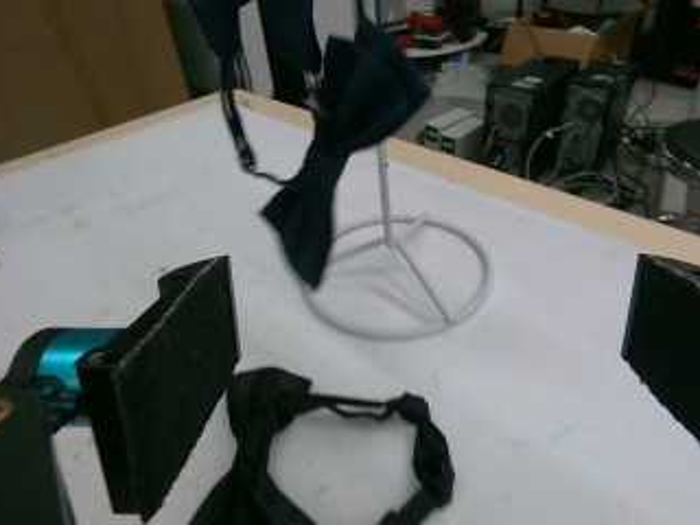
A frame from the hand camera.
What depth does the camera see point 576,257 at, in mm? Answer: Approximately 341 mm.
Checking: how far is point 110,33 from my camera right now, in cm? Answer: Approximately 174.7 cm.
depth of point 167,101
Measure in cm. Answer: Approximately 199.1 cm.
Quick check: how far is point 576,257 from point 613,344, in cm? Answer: Approximately 8.6 cm.
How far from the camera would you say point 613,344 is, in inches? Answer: Approximately 10.8 in.
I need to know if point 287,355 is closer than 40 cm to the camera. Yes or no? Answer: Yes.
